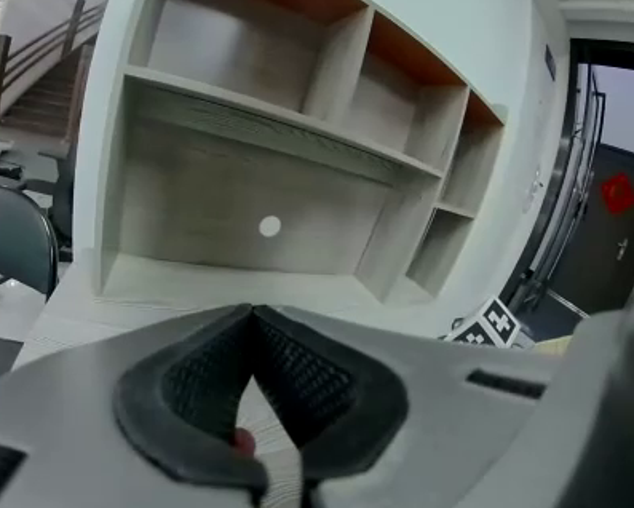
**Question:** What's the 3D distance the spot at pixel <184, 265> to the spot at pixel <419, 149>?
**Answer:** 603 mm

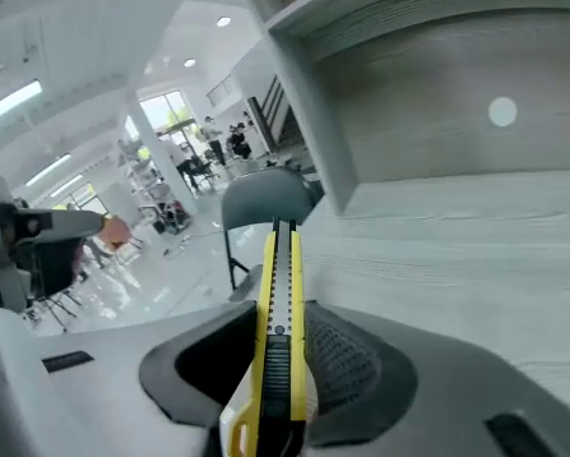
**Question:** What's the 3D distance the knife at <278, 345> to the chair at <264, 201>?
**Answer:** 542 mm

